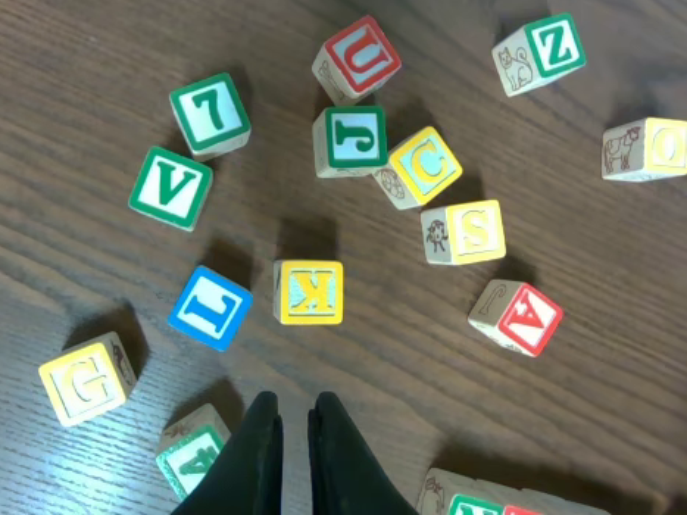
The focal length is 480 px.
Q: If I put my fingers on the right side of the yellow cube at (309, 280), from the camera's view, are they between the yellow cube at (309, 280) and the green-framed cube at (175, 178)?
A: no
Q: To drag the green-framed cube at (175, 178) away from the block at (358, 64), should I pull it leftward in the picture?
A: yes
